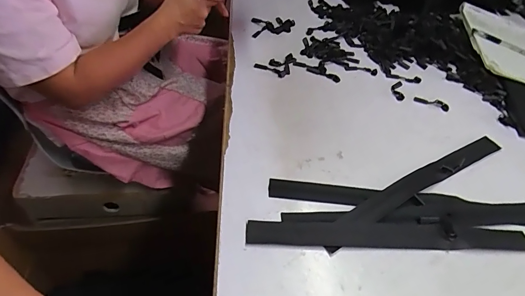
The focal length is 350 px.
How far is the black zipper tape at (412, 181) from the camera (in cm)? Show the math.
Opposite edges: (353, 219), (490, 139)
Real span ≈ 22.1 cm
Span in the image = √((490 - 353)² + (219 - 139)²) = 159 px
Depth = focal length · real span / span in the image = 350 · 22.1 / 159 = 48.6 cm
